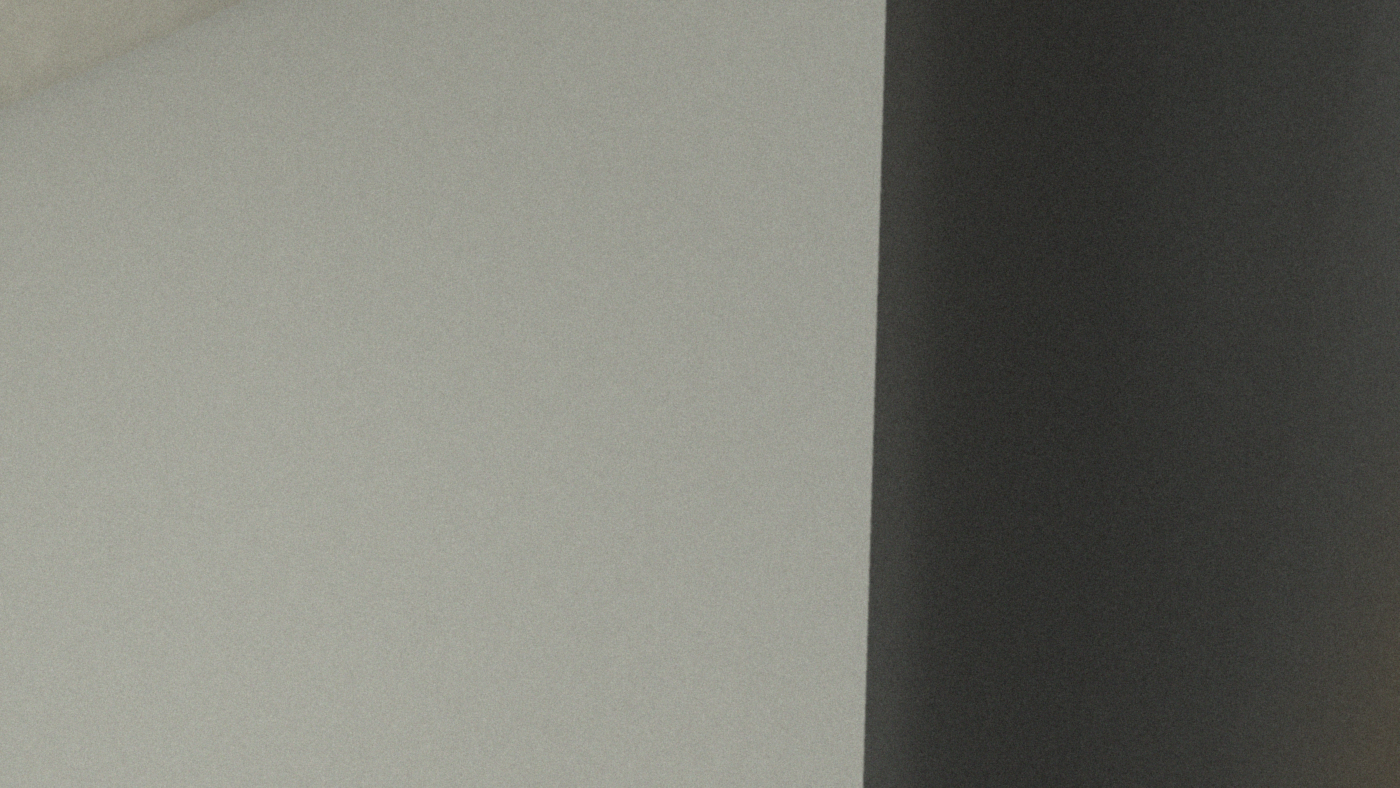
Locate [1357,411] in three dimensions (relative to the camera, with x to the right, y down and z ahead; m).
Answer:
(0.047, 0.001, 0.138)

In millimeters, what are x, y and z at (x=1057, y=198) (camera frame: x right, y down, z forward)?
(26, -14, 138)

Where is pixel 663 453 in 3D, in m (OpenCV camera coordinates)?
(-0.042, 0.068, 2.187)

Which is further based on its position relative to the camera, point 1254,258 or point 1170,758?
point 1170,758

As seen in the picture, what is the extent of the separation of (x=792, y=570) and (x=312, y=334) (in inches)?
28.35

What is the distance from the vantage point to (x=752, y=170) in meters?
2.716

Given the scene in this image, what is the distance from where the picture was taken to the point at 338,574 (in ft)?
6.608

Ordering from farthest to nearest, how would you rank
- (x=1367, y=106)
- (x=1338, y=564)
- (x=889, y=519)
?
(x=889, y=519), (x=1338, y=564), (x=1367, y=106)

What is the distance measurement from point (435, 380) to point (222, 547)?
0.363 m

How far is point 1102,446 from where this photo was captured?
0.477 feet

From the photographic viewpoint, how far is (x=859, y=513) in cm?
210.5

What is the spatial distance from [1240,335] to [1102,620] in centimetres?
2.9

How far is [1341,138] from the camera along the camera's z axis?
0.125 meters

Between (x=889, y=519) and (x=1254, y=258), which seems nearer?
(x=1254, y=258)

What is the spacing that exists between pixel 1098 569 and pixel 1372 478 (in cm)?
2.2

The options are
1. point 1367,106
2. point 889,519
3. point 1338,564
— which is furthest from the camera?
point 889,519

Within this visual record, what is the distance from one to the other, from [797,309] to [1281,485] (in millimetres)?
2293

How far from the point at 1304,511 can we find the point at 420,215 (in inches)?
98.91

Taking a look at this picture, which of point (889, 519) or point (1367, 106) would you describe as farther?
point (889, 519)

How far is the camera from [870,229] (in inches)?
101.95

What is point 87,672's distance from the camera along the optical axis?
1893mm

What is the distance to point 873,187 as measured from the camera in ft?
8.795

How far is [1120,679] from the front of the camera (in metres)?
0.157
